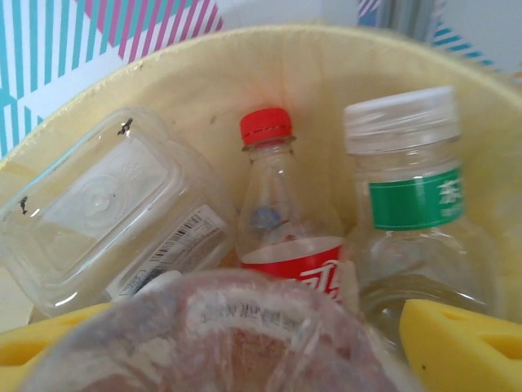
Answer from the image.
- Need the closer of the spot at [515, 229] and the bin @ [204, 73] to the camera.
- The spot at [515, 229].
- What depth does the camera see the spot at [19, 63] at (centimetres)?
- 23.1 cm.
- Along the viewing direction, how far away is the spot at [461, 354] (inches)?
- 2.6 in.
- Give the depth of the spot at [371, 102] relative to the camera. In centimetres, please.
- 11.8 cm.
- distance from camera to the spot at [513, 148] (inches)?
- 4.3 in.
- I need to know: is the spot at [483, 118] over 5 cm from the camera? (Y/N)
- Y.
